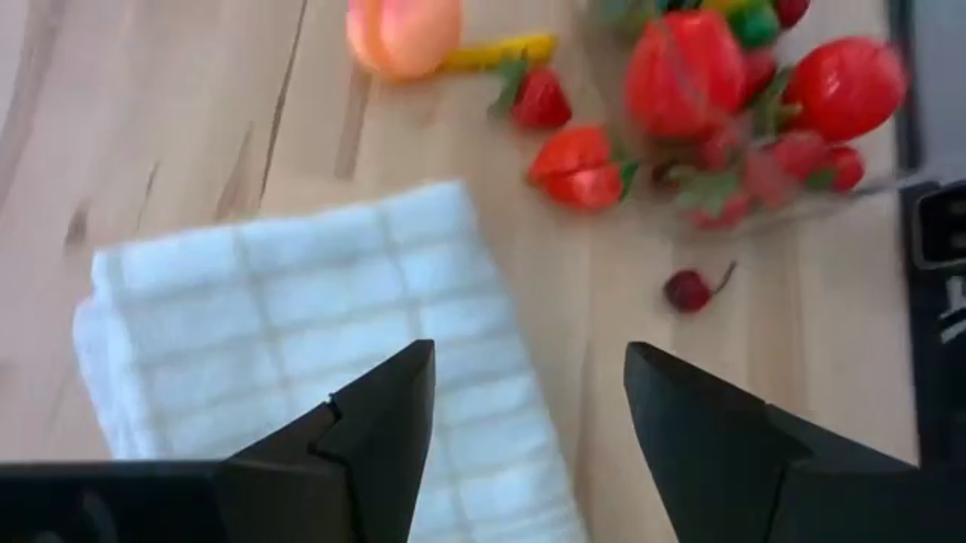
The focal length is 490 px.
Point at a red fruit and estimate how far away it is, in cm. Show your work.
Pixel: (850, 82)
Edge pixels: (823, 45), (867, 132)
Span in pixels = sqrt((867 - 823)^2 + (132 - 45)^2) = 97 px
Real span ≈ 5.2 cm
Distance from the camera = focal length * real span / span in pixels = 490 * 5.2 / 97 = 26.3 cm
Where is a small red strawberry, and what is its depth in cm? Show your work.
Pixel: (535, 103)
Edge pixels: (504, 90), (567, 102)
Span in pixels = sqrt((567 - 504)^2 + (102 - 90)^2) = 64 px
Real span ≈ 3.4 cm
Distance from the camera = focal length * real span / span in pixels = 490 * 3.4 / 64 = 26.0 cm
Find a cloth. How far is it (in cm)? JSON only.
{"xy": [239, 315], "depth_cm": 20.7}
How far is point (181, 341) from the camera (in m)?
0.200
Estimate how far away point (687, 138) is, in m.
0.249
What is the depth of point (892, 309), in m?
0.276
